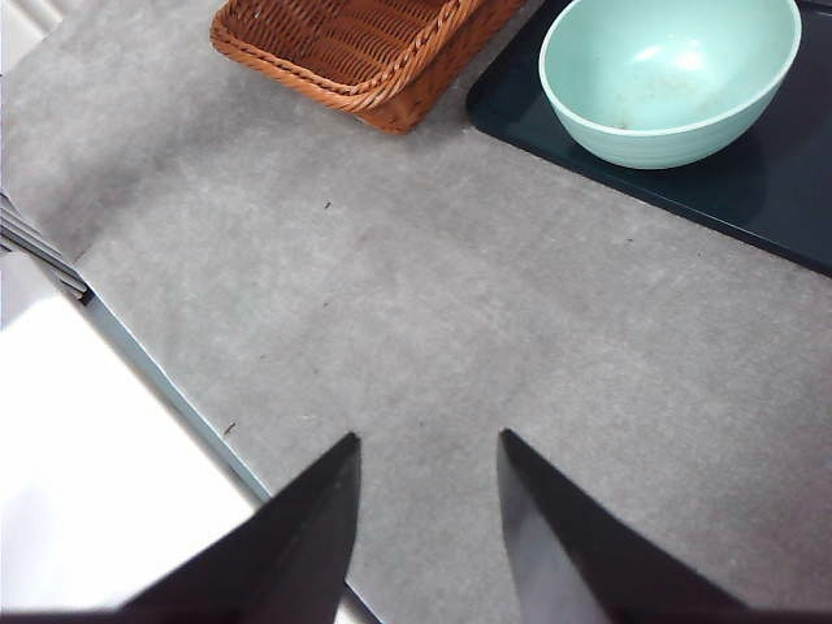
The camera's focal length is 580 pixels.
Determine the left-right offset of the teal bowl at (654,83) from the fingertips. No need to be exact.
133mm to the right
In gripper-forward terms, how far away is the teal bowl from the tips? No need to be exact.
around 266mm
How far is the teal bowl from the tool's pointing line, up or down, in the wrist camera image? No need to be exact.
71mm up
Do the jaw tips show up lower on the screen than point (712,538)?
no
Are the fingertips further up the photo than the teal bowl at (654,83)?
no
